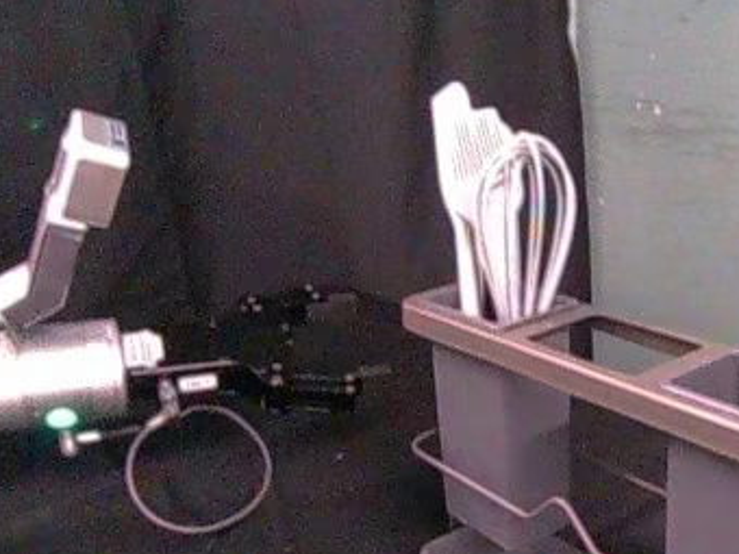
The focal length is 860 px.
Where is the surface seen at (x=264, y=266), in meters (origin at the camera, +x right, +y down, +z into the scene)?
(-0.115, -0.011, 0.982)

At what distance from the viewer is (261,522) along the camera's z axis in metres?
0.54

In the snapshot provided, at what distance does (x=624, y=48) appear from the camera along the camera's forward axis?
970 millimetres

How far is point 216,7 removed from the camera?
892 millimetres

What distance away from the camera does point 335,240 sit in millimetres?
1004

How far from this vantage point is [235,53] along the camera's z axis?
2.985ft

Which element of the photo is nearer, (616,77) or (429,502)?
(429,502)

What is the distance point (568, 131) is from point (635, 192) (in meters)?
0.11

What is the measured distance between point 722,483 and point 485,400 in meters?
0.13

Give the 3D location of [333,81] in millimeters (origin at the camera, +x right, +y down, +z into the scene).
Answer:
(-36, -209, 951)

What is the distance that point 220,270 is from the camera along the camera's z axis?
38.09 inches

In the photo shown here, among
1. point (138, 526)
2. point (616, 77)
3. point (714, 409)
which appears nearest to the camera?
point (714, 409)

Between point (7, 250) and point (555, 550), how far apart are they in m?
0.64

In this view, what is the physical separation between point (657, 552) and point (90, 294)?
0.62 m

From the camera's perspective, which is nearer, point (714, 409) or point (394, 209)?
point (714, 409)

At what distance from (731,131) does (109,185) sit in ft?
2.26

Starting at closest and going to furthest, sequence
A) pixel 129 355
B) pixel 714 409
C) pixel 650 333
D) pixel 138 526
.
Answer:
pixel 714 409 → pixel 650 333 → pixel 129 355 → pixel 138 526

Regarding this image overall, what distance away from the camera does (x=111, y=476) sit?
623 mm

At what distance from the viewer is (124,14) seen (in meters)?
0.86

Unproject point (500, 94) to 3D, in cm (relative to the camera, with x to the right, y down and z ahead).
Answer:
(15.4, -21.1, 100.4)

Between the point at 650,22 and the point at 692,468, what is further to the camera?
the point at 650,22

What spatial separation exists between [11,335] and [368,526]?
0.751 feet

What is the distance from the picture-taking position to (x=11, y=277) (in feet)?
1.51
